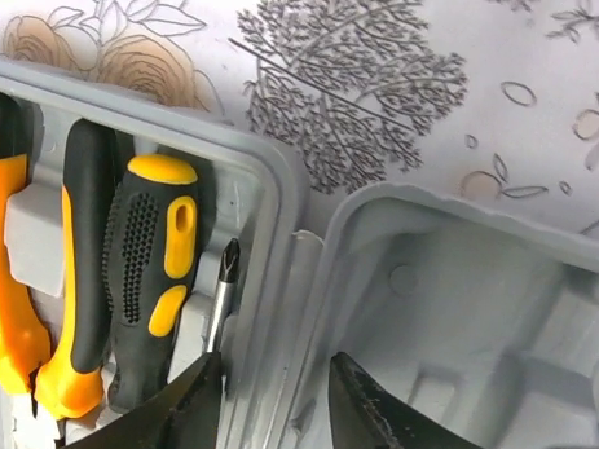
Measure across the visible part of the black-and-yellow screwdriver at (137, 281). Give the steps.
Physical size: about 2.4 cm
Edge pixels: (106, 278), (190, 288)
Size in the image = sqrt((190 - 106)^2 + (288 - 278)^2) = 85 px
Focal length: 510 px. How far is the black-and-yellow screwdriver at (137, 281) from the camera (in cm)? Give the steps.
Distance from the camera = focal length * physical size / size in the image = 510 * 2.4 / 85 = 14.4 cm
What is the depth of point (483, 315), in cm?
12.8
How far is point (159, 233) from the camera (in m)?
0.131
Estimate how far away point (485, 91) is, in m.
0.115
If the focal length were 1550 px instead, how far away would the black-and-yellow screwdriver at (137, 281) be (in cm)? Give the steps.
Distance from the camera = focal length * physical size / size in the image = 1550 * 2.4 / 85 = 43.8 cm
